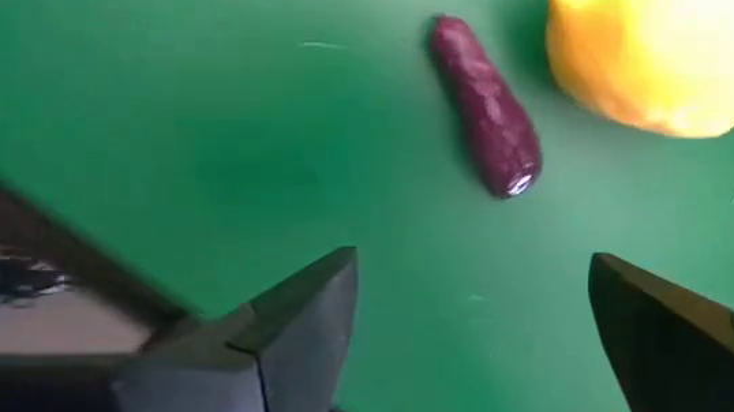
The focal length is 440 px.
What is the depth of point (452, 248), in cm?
15.7
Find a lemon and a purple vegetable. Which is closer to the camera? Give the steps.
Lemon: pixel (667, 38), depth ≈ 9.9 cm
Purple vegetable: pixel (483, 107), depth ≈ 13.0 cm
Comparison: 9.9 < 13.0
Closer: lemon
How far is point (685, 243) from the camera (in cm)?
17.8
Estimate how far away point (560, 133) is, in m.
0.15
